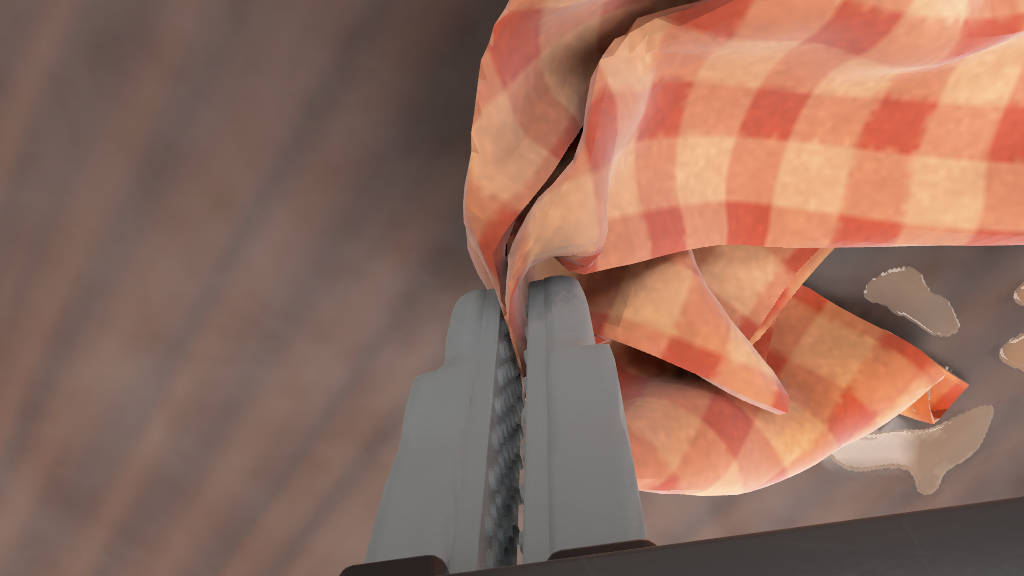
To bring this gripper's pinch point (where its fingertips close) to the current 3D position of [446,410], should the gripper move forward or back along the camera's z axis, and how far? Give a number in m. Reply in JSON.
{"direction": "back", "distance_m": 0.042}

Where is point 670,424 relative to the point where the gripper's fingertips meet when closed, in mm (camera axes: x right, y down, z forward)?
(32, 22, 7)

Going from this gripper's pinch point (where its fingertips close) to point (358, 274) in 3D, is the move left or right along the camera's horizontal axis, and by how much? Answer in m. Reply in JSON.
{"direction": "left", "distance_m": 0.044}

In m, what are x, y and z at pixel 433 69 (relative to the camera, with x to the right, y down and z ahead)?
(-0.018, -0.051, 0.172)

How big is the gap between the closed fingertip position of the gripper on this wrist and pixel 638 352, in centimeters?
4.3

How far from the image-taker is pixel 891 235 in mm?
166

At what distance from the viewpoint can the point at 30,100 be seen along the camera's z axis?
17.7 centimetres

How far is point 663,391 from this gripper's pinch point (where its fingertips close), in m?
0.040

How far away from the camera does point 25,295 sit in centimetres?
20.1

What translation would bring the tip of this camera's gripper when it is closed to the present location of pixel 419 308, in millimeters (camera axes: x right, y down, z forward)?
(-28, -2, 47)

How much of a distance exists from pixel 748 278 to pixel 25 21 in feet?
0.594

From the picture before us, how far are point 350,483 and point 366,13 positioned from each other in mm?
139

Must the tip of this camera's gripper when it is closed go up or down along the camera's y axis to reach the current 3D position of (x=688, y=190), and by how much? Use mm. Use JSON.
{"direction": "up", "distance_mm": 29}

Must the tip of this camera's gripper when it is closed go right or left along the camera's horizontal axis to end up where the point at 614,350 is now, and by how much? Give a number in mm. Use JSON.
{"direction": "right", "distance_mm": 22}

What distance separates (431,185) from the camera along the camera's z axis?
0.184m

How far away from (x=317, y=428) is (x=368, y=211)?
0.072m

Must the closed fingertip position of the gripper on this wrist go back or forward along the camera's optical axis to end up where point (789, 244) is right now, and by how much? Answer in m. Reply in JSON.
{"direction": "forward", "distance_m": 0.019}

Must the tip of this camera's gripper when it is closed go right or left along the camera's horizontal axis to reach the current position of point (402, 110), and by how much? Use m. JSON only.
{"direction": "left", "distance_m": 0.029}

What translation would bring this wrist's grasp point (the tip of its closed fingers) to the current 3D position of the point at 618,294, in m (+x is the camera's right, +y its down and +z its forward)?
(0.021, -0.006, 0.014)

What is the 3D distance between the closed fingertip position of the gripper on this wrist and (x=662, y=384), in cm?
4.3
